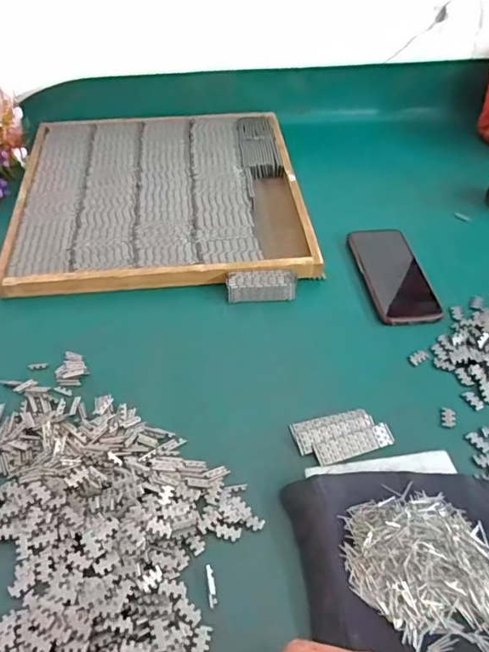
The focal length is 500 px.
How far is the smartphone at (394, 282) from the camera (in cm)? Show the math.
Opposite edges: (374, 229), (414, 324)
Real size across the line of sight ≈ 12.9 cm
Apparent size = √((414 − 374)² + (324 − 229)²) = 103 px
Depth = focal length × real size ÷ apparent size = 500 × 12.9 ÷ 103 = 62.6 cm
